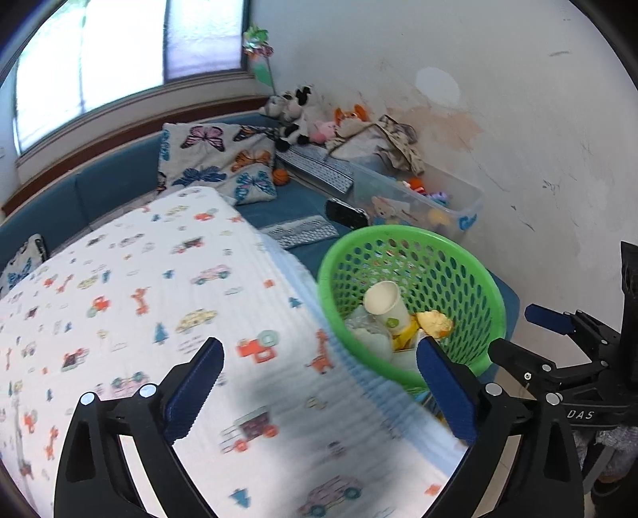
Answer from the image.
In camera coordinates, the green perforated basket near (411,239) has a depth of 39.3 centimeters.
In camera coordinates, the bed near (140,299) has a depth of 25.9 centimeters.
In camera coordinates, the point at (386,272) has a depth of 43.6 centimeters.
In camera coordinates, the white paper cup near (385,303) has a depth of 39.9 centimeters.
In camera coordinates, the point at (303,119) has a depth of 106.4 centimeters.
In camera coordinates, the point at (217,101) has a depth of 133.0 centimeters.
